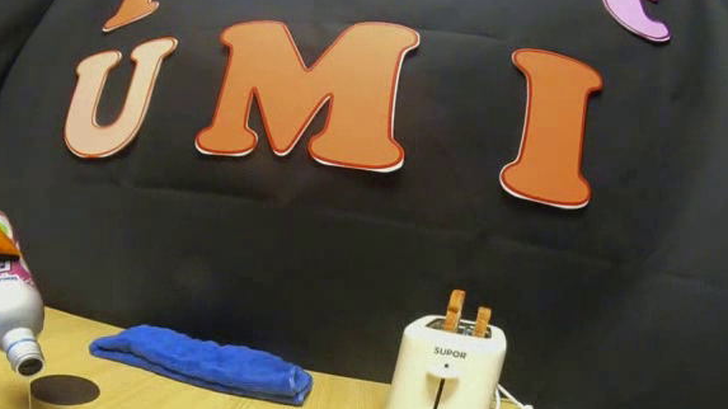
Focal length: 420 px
Question: The cream toaster @ (x=442, y=385) to the dark round coaster @ (x=65, y=389), how far (mm)? No need to be exact.
Answer: 466

Question: The blue cloth @ (x=203, y=361) to the spot at (x=399, y=240), how far (mm)? No need to be exact.
Answer: 366

Question: The spot at (x=454, y=274) to the spot at (x=494, y=57), how far (mm)? No need to be exact.
Answer: 395

